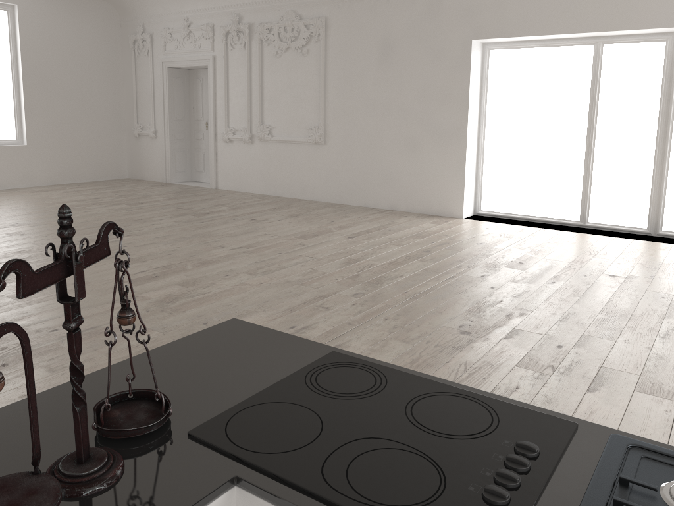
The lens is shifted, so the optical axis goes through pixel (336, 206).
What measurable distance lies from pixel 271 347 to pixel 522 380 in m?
2.30

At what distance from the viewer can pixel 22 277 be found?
2.76ft

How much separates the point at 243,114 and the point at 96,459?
10.3m

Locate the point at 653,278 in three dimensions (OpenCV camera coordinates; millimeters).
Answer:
(3063, 695, 5623)

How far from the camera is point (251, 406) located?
126 centimetres

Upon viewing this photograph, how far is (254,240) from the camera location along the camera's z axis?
702cm

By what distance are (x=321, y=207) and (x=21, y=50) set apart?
6.65 m

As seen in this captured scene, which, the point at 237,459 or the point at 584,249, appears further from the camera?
the point at 584,249

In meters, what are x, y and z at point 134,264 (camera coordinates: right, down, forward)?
(-2.03, 0.58, 5.82)

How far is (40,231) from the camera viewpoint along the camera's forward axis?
288 inches

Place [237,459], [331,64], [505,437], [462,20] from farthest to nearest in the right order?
[331,64], [462,20], [505,437], [237,459]

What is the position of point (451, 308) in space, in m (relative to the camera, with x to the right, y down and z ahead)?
(0.91, 0.82, 4.65)

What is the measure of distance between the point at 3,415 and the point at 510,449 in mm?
1036

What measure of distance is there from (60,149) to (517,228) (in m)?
9.14

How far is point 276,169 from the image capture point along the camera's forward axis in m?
10.7

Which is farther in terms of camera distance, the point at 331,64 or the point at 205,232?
the point at 331,64

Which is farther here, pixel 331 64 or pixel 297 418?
pixel 331 64

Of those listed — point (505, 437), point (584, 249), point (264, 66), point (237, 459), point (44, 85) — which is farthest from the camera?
point (44, 85)

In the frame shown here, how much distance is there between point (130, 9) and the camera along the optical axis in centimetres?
1237

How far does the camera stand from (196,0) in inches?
442

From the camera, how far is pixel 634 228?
25.5 feet

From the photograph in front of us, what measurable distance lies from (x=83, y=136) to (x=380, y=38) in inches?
272

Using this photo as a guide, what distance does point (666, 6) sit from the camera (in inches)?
272
